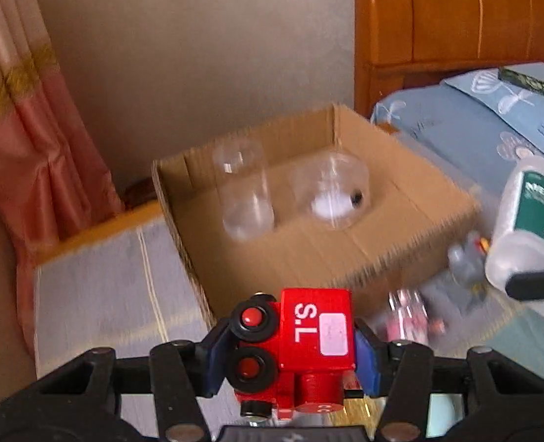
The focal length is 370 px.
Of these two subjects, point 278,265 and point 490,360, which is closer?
point 490,360

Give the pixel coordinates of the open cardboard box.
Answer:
(395,247)

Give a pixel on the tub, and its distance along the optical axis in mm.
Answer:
[542,223], 149 mm

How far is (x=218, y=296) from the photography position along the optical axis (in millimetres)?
327

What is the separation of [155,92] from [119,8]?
0.244m

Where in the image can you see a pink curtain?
(1, 106)

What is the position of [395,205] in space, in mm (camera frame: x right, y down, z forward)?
(135, -18, 386)

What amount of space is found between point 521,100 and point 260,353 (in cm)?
86.5

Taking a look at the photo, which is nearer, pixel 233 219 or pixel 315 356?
pixel 315 356

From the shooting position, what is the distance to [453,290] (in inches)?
12.31

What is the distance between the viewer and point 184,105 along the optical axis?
0.911m

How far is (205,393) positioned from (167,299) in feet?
0.854

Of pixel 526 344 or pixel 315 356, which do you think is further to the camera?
pixel 526 344

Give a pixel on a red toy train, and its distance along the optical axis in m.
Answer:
[298,352], 0.124 m

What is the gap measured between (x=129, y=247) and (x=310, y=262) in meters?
0.211

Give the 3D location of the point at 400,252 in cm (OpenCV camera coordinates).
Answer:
(9.5, 2.3, 26.1)

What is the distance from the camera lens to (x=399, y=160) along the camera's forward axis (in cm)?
38.4

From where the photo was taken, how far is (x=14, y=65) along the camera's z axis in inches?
16.67

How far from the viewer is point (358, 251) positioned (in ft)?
1.136

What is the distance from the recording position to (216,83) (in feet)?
2.972

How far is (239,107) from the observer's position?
97.2cm
